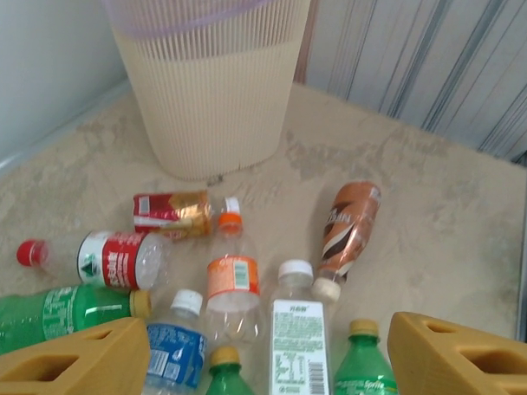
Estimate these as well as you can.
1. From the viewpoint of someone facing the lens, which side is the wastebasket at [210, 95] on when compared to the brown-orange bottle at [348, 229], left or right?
Right.
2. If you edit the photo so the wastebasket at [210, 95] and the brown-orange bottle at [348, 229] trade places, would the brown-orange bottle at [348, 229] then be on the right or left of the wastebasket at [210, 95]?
Left.
